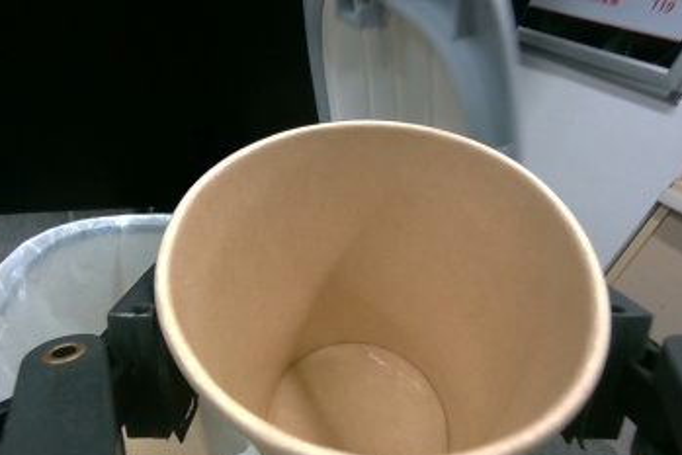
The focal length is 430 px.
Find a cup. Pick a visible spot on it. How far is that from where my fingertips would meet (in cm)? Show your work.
Where the fingertips would meet: pixel (353, 259), depth ~ 11.2 cm
Cup: pixel (385, 301), depth ~ 14.3 cm
Ahead = object depth - fingertip depth = 14.3 - 11.2 = 3.1 cm
Right of the fingertips ~ 1.4 cm
Down from the fingertips ~ 1.6 cm
Distance = sqrt(ahead**2 + right**2 + down**2) = sqrt(3.1**2 + 1.4**2 + 1.6**2) = 3.8 cm
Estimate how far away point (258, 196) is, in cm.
9.5
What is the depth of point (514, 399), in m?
0.081
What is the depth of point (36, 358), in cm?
6.4
